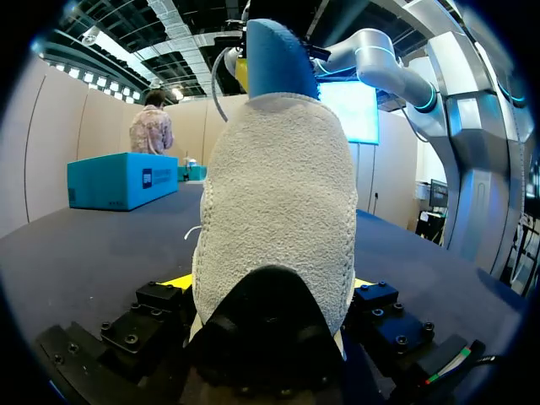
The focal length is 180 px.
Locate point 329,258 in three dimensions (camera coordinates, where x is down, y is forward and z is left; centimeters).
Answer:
(2.2, 7.1, -2.6)

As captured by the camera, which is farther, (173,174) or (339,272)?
(173,174)

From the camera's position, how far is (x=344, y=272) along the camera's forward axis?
0.236ft

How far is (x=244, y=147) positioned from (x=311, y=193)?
0.128 ft

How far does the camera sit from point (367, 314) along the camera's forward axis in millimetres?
64

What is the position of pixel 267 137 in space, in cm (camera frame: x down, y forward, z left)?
(-3.4, 8.3, 0.1)

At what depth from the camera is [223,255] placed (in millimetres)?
73

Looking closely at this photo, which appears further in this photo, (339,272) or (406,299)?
(406,299)

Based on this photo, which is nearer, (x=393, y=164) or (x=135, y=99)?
(x=393, y=164)

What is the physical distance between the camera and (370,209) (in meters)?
2.227

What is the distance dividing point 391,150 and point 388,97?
49.83 inches

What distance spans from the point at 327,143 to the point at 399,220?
2934 mm

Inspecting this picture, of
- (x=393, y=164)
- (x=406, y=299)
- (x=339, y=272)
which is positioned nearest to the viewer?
(x=339, y=272)

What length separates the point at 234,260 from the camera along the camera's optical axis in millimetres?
72

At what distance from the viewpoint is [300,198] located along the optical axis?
76 millimetres

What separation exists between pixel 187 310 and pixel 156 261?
0.114 meters

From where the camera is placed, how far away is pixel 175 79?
3.488 meters

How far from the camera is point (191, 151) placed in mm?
2245

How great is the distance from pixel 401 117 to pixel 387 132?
41.2cm

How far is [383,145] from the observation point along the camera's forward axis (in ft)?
6.590

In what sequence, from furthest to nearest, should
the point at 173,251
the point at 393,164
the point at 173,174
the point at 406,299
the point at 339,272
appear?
1. the point at 393,164
2. the point at 173,174
3. the point at 173,251
4. the point at 406,299
5. the point at 339,272

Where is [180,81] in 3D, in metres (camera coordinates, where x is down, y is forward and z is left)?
(-3.425, 3.550, 2.417)

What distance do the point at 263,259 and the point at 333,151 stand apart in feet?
0.205
